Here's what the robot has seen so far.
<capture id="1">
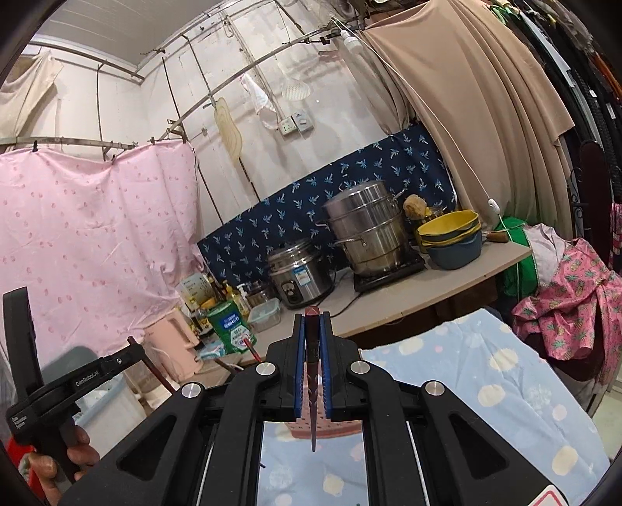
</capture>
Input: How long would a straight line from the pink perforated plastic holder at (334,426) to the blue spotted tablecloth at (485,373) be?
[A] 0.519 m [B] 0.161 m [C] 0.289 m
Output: [C]
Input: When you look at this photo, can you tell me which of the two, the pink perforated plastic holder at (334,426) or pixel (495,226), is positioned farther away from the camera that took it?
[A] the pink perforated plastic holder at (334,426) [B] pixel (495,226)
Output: [B]
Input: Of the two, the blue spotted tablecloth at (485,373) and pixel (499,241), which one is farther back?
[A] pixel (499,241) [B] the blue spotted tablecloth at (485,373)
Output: [A]
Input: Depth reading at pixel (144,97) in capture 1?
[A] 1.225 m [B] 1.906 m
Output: [A]
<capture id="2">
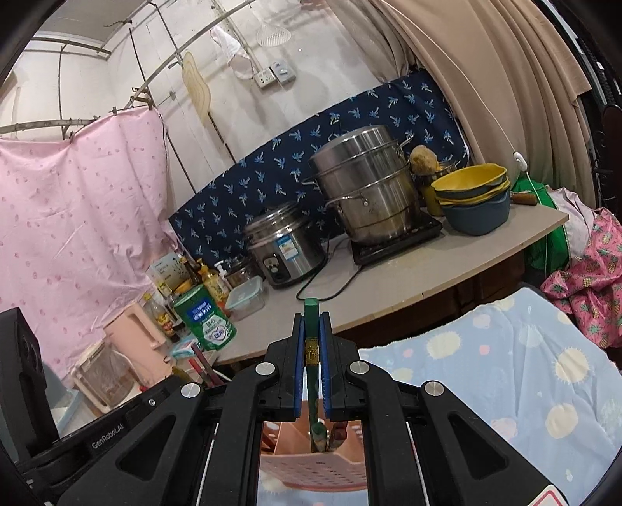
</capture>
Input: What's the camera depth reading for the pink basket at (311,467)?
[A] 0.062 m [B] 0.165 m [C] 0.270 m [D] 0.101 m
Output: [B]
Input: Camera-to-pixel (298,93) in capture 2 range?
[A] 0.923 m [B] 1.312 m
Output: [A]
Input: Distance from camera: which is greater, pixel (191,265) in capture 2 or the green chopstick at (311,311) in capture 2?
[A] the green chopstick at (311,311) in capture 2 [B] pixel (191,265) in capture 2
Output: [B]
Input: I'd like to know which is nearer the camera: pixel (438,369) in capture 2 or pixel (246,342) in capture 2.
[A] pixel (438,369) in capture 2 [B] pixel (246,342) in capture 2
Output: [A]
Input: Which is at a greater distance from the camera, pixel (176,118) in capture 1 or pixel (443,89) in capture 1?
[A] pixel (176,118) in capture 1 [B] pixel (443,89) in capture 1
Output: [A]
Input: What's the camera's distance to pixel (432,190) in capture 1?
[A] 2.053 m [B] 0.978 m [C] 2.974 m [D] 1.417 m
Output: [B]
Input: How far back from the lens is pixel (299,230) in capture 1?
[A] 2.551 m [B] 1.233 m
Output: [B]
